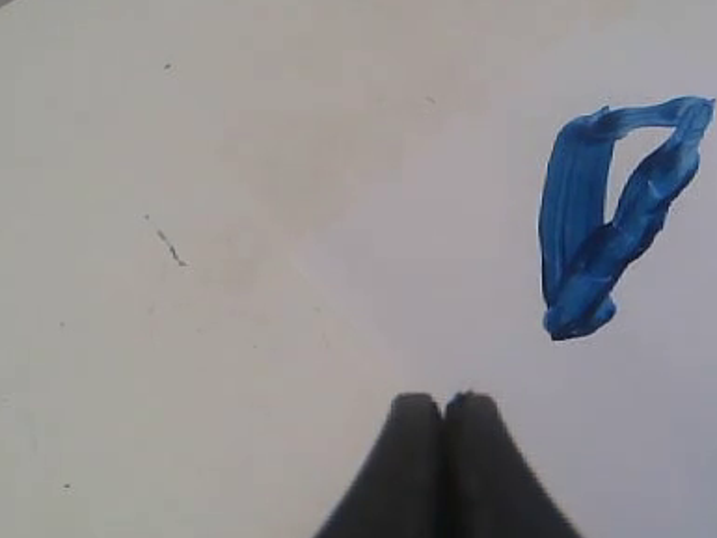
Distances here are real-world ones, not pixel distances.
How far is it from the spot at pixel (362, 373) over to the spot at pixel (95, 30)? 32.2 centimeters
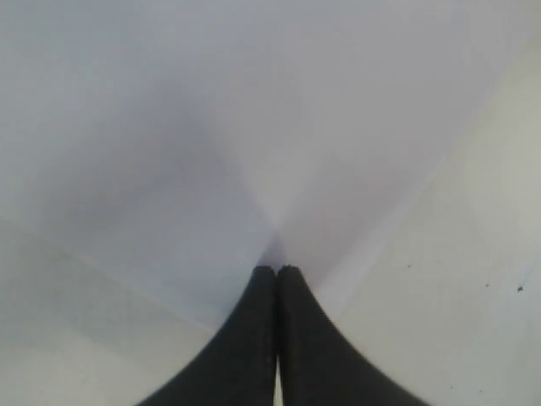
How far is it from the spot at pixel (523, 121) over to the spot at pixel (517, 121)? 0.3 centimeters
